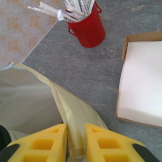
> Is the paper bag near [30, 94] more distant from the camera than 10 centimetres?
yes
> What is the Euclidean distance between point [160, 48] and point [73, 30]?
22.8 centimetres
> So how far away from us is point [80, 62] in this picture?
43.0 centimetres
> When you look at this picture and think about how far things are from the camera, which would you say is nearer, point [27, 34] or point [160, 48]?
point [160, 48]
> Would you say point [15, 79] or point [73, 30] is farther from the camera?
point [73, 30]
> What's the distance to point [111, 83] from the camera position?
36.4 centimetres
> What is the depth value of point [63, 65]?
45.2 centimetres
